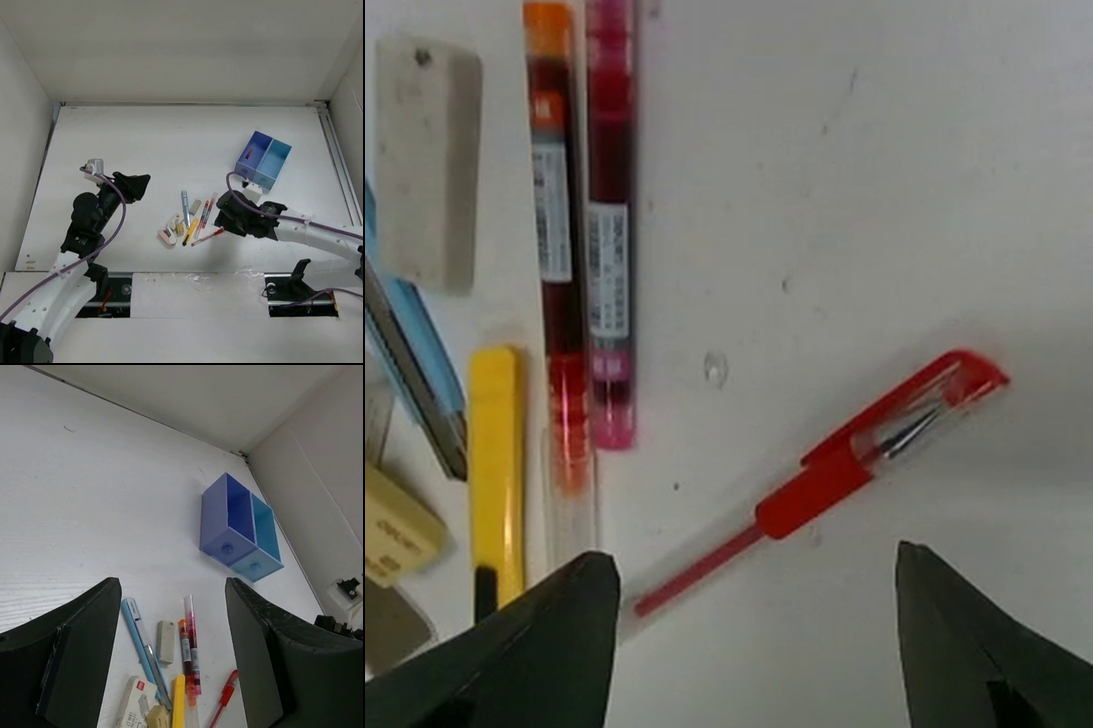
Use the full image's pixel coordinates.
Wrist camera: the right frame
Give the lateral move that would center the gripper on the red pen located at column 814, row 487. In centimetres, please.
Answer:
right by 1.2cm
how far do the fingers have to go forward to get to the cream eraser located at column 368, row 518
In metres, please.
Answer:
approximately 0.056m
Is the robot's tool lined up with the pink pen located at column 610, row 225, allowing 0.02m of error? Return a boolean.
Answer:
false
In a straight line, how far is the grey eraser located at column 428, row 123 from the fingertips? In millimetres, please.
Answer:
approximately 127mm
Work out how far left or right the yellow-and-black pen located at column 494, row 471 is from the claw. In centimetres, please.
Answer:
left by 7.0cm
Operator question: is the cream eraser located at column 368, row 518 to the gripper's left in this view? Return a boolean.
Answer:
true
